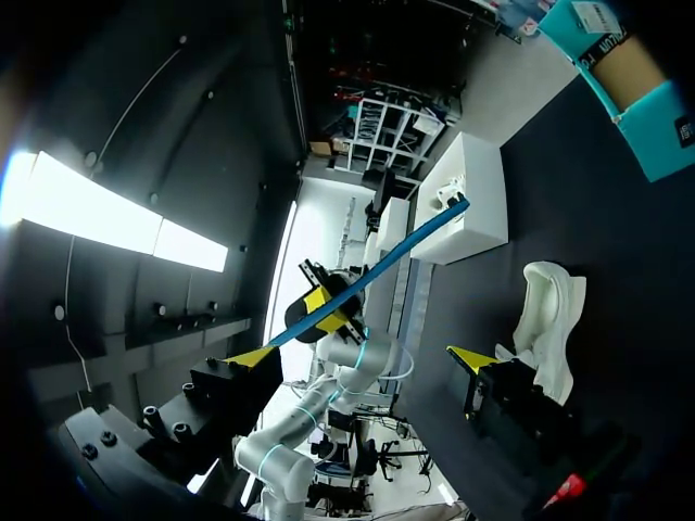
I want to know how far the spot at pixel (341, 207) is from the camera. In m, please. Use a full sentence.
The distance between the lens and the spot at pixel (341, 207) is 4.93 m.

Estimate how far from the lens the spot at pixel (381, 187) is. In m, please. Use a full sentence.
The distance between the lens and the spot at pixel (381, 187) is 3.84 m.

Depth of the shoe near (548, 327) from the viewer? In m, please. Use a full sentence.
From the lens, the shoe near (548, 327) is about 0.23 m away.

